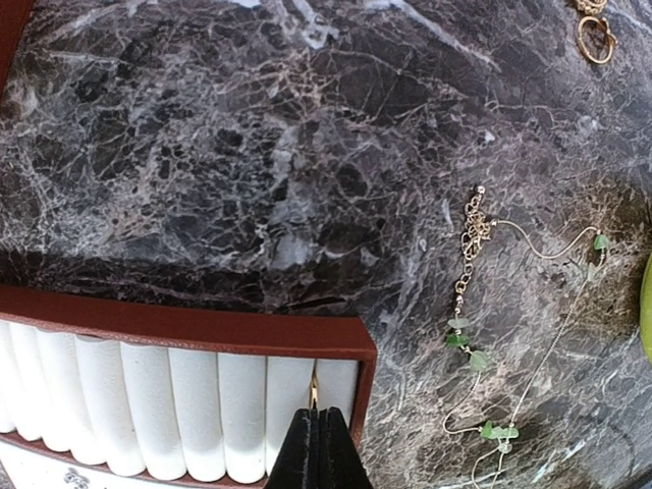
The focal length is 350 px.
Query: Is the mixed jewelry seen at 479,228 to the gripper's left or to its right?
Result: Looks like right.
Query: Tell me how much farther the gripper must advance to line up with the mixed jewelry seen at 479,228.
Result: It's 1.6 in.
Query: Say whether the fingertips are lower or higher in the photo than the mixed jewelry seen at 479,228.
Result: In the photo, the fingertips appear lower than the mixed jewelry seen at 479,228.
